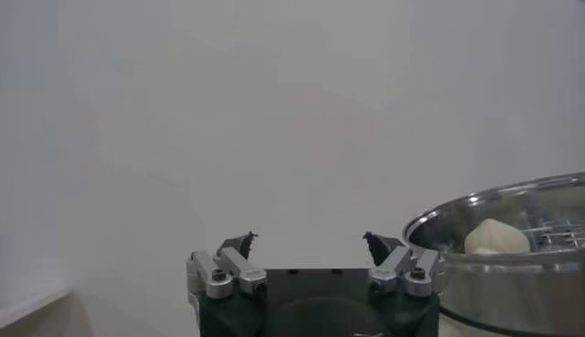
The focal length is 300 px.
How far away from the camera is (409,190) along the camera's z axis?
0.681 meters

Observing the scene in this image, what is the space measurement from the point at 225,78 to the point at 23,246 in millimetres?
605

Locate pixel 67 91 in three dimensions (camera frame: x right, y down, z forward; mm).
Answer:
(-508, -175, 666)

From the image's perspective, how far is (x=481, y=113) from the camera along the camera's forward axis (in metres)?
0.690

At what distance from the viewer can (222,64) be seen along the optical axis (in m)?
0.662

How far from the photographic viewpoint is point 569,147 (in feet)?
2.314

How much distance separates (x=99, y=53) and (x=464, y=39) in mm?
821

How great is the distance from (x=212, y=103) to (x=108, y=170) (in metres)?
0.282

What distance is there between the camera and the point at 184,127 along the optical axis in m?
0.670

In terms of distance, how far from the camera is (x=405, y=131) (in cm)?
67.8

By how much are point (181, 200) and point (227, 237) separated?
0.133 meters

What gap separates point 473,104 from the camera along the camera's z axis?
688 mm

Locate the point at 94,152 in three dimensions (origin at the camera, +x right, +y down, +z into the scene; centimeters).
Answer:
(-45.1, -3.9, 67.4)

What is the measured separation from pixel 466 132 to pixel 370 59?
0.908ft

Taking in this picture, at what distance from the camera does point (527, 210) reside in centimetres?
43.8

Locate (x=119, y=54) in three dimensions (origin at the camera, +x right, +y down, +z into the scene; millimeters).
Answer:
(-388, -255, 662)

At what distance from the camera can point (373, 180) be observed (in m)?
0.678

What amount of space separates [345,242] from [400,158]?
22.6 cm
